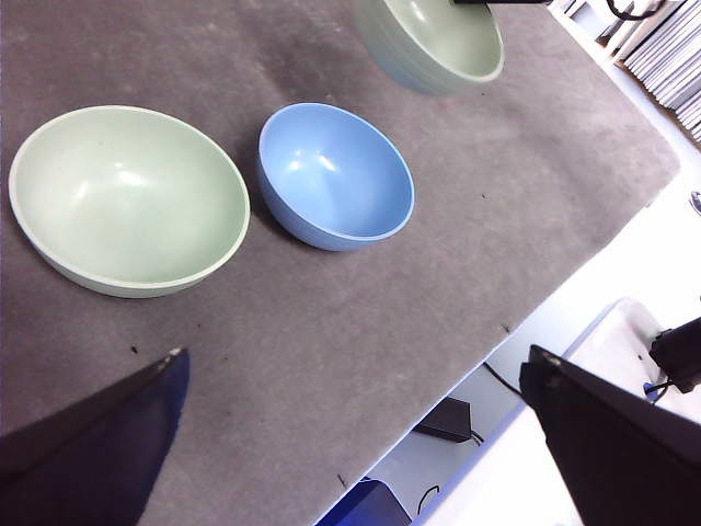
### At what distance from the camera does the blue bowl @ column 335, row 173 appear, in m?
About 0.460 meters.

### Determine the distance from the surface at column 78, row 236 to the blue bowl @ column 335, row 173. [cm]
Close to 21.8 centimeters.

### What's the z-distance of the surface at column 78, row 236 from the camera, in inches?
The surface at column 78, row 236 sits about 13.1 inches away.

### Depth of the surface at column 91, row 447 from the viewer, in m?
It's about 0.077 meters away.

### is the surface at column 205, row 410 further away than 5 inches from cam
Yes

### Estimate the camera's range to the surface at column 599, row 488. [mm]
I'd estimate 53 millimeters.

